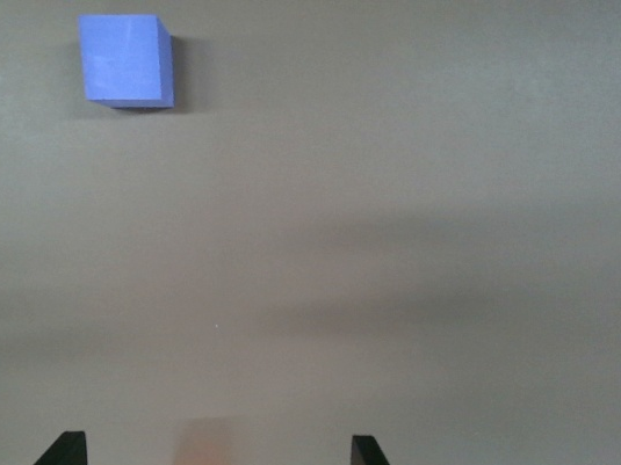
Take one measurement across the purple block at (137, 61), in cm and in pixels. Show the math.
Physical size ≈ 7.3 cm
Edges: (81, 63), (172, 60)
Size in pixels = √((172 − 81)² + (63 − 60)²) = 91 px
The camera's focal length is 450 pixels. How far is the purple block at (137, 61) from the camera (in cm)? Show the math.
Distance from the camera = focal length × physical size ÷ size in pixels = 450 × 7.3 ÷ 91 = 36.1 cm
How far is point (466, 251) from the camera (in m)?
0.449
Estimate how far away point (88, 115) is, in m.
0.409
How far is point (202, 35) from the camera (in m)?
0.392
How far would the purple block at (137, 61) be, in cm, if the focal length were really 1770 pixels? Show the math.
Distance from the camera = focal length × physical size ÷ size in pixels = 1770 × 7.3 ÷ 91 = 142.0 cm
